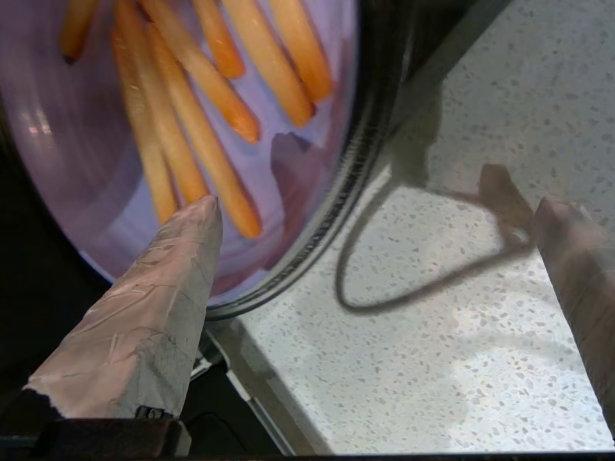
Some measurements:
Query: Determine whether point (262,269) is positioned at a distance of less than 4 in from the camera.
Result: nope
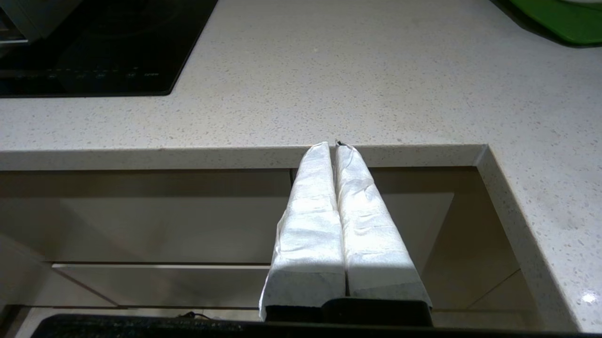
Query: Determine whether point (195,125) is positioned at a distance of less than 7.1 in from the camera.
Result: nope
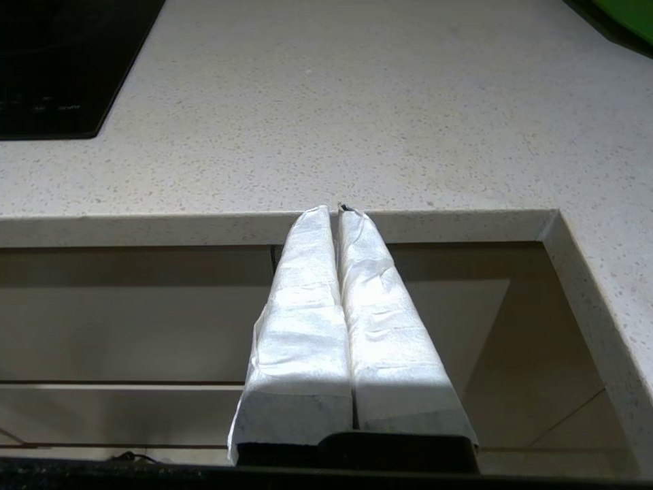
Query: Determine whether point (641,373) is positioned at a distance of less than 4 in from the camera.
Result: nope
